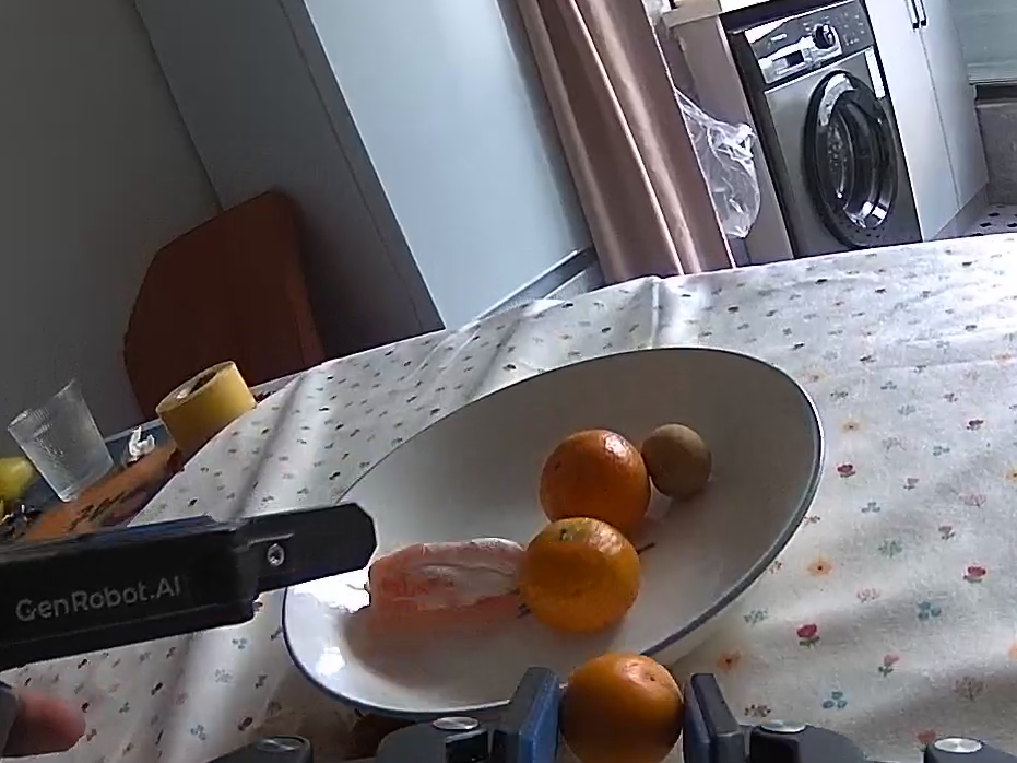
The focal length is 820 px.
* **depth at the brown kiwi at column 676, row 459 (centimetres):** 30.3
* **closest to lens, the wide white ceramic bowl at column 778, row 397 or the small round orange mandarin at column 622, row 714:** small round orange mandarin
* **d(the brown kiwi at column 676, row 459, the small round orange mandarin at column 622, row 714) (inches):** 7.3
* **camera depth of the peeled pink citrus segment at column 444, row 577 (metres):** 0.286
